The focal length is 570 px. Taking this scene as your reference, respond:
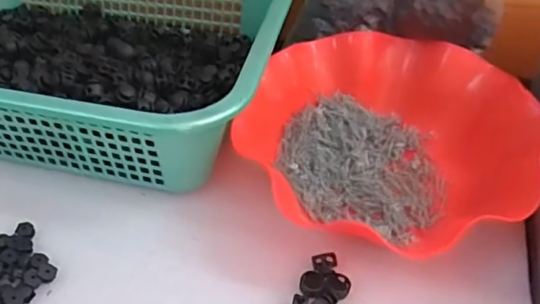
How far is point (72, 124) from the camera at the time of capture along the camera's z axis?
1.361ft

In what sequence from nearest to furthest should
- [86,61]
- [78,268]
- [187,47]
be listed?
[78,268] < [86,61] < [187,47]

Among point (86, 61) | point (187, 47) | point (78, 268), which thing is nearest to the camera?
point (78, 268)

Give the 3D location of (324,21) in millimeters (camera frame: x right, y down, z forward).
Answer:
(45, -115, 537)

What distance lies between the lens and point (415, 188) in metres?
0.47

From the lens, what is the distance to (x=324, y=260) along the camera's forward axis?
413 mm

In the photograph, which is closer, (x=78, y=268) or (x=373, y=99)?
(x=78, y=268)

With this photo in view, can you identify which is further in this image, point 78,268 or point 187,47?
point 187,47

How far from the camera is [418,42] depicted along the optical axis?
1.716ft

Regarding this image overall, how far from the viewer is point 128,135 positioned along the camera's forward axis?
40.6 cm

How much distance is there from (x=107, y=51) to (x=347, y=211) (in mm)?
294

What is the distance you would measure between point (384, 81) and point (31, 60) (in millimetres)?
329

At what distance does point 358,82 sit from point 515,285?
0.696 ft

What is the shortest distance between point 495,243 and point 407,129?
0.12m

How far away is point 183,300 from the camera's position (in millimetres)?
393

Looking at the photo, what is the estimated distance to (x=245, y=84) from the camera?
0.41 metres

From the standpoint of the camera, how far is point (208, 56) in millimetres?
574

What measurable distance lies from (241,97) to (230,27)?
0.804ft

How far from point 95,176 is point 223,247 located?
12.7 centimetres

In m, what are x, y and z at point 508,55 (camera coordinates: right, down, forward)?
(0.249, -0.099, 0.669)

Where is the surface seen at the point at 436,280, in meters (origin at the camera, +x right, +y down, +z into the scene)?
(0.117, 0.094, 0.421)

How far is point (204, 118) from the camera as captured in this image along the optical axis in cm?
38.6
